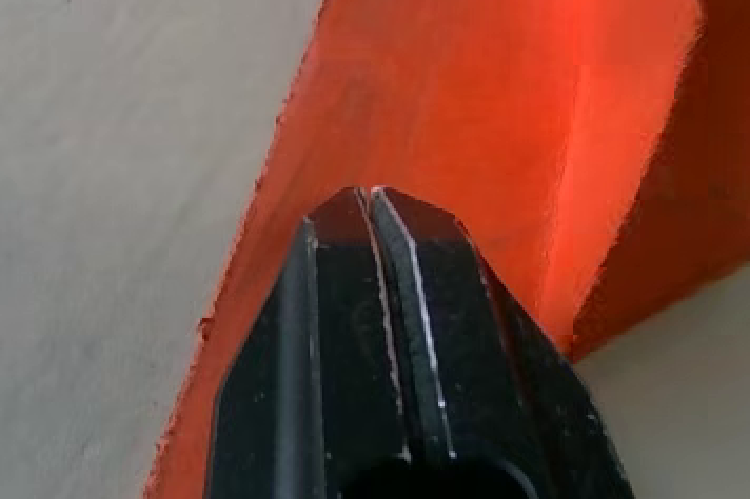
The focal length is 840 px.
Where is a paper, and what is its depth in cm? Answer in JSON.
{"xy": [510, 66], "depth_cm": 11.7}
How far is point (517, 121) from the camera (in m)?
0.113
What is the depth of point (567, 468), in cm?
6.0
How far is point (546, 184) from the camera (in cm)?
10.9
